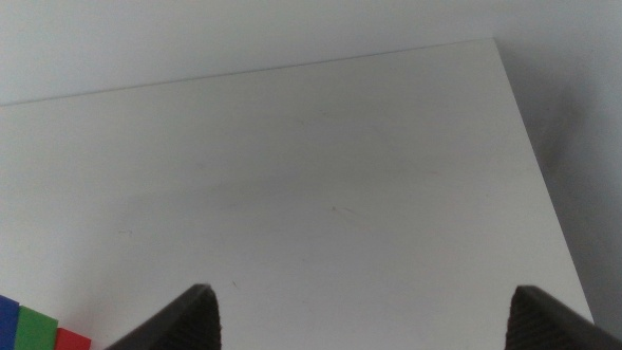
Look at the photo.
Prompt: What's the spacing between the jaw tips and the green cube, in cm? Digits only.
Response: 38.2

